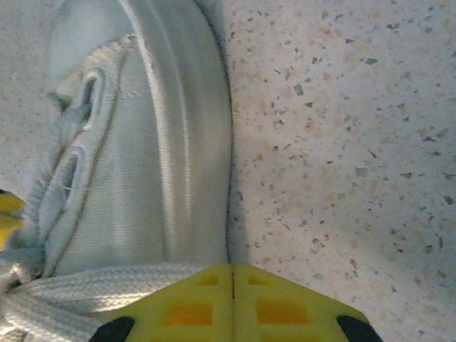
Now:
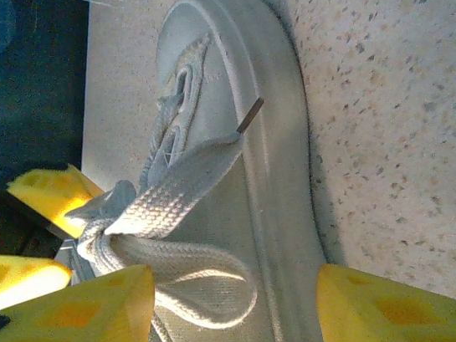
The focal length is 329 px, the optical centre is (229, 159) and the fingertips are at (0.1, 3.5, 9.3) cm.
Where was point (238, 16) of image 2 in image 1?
[168, 18]
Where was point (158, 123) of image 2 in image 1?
[54, 141]
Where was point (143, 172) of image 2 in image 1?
[31, 201]
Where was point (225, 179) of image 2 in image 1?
[142, 231]
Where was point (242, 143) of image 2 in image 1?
[163, 183]
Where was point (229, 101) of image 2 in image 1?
[151, 128]
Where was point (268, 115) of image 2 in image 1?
[194, 150]
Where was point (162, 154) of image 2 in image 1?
[59, 185]
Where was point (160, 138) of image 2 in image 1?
[56, 159]
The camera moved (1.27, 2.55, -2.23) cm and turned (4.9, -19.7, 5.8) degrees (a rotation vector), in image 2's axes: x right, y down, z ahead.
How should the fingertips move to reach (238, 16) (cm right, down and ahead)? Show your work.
In image 1: (168, 18)
Lens distortion: small
With the camera's turn undone = (168, 18) rotated by (-4.9, 19.7, -5.8) degrees = (270, 53)
Disparity in y = 53 − 16 = 37 px
Pixels from centre = 53 − 159 = -106 px
Depth = (focal length × move down − pixels from centre × move ahead) ÷ disparity = (329 × 2.55 − (-106) × (-2.23)) ÷ 37 = (838.95 − 236.38) ÷ 37 = 602.57 ÷ 37 = 16.3 cm
Right of the camera = (x − centre x) × depth ÷ focal length = (238 − 229) × 16.3 ÷ 329 = 0.4 cm
Down from the camera = (y − centre y) × depth ÷ focal length = (16 − 159) × 16.3 ÷ 329 = -7.1 cm
From the fingertips = (right, down, depth) − fingertips = (0.4, -7.1, 16.3) − (0.1, 3.5, 9.3) = (0.3, -10.6, 7.0) cm
If I closed now, would that point be between the fingertips? no
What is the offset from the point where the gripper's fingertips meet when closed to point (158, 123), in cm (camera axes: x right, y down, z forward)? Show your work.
In image 1: (54, 141)
Lens distortion: small
With the camera's turn undone = (54, 141) rotated by (-4.9, 19.7, -5.8) degrees = (181, 180)
Disparity in y = 180 − 123 = 57 px
Pixels from centre = 180 − 159 = 21 px
Depth = (focal length × move down − pixels from centre × move ahead) ÷ disparity = (329 × 2.55 − 21 × (-2.23)) ÷ 57 = (838.95 − (-46.83)) ÷ 57 = 885.78 ÷ 57 = 15.5 cm
Right of the camera = (x − centre x) × depth ÷ focal length = (158 − 229) × 15.5 ÷ 329 = -3.3 cm
Down from the camera = (y − centre y) × depth ÷ focal length = (123 − 159) × 15.5 ÷ 329 = -1.7 cm
From the fingertips = (right, down, depth) − fingertips = (-3.3, -1.7, 15.5) − (0.1, 3.5, 9.3) = (-3.4, -5.2, 6.2) cm
If I closed now, would that point be between the fingertips? no
